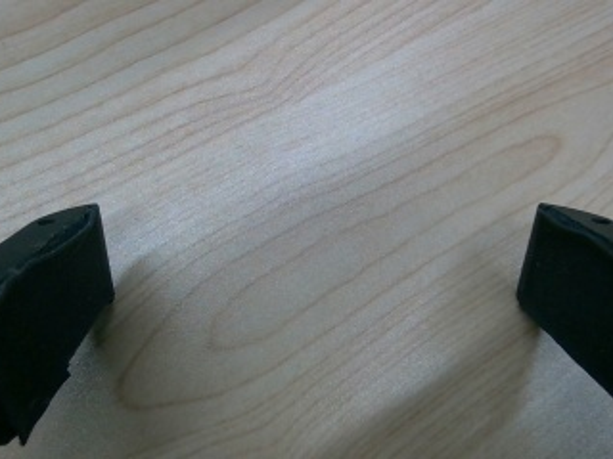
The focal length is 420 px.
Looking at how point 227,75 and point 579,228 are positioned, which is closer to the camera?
point 579,228

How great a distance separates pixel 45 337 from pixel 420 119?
103 millimetres

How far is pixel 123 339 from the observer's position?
91 millimetres

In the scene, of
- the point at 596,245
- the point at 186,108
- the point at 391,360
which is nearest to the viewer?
the point at 596,245

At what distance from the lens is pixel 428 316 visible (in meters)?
0.097

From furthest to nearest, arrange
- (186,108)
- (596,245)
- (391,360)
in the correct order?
(186,108), (391,360), (596,245)

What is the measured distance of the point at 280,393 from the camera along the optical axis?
0.291 feet

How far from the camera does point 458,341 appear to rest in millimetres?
95

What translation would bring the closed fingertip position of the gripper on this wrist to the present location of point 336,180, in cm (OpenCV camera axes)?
(0.8, -0.8, 0.1)

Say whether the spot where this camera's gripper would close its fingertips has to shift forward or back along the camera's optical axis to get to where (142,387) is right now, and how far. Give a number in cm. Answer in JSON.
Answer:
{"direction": "back", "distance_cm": 2.0}

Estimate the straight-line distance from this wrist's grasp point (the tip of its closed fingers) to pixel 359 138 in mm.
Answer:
26

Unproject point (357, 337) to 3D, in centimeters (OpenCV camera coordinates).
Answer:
(1.1, 2.4, 9.4)

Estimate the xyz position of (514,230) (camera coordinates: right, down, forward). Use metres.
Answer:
(0.052, 0.000, 0.107)

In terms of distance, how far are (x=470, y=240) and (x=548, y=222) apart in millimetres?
27

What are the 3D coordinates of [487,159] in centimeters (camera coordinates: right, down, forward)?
(4.9, -1.9, 11.4)

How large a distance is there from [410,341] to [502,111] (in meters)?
0.072

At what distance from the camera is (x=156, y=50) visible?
12.2 cm

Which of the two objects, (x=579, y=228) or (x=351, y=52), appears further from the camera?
(x=351, y=52)

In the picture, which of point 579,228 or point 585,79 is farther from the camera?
point 585,79

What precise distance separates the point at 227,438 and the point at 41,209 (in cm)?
7.2

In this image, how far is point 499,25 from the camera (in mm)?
133

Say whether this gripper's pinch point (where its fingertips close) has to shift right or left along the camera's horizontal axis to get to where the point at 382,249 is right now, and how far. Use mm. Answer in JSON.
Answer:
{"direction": "right", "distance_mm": 19}

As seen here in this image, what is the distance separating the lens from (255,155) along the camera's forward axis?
4.34 inches

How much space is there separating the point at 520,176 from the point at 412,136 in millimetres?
30

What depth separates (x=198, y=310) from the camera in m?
0.094

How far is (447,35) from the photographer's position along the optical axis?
0.130m

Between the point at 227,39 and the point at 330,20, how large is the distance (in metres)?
0.033
